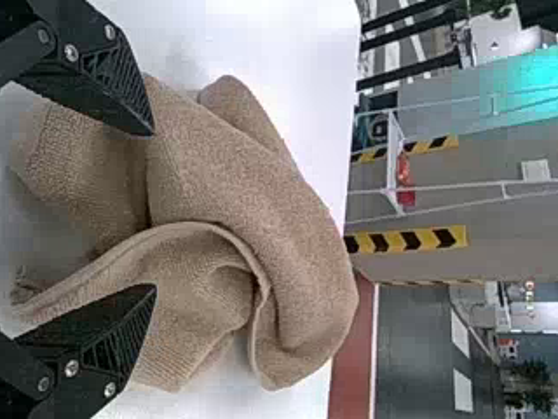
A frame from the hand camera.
- Report the depth value at the surface at (x=510, y=280). (Unit: feet)
= 7.9
- Work out how far the towel at (x=271, y=227) is from the camera's viewpoint. (Unit: feet)
= 0.8
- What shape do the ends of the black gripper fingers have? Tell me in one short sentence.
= They taper to narrow, wedge-like tips.
- The surface at (x=468, y=337) is how far from the camera, in feet?
= 25.1
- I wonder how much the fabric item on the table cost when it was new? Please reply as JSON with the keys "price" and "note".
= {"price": null, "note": "The photo doesn't show what it cost, so I can't tell."}
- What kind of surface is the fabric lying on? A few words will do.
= A smooth white surface
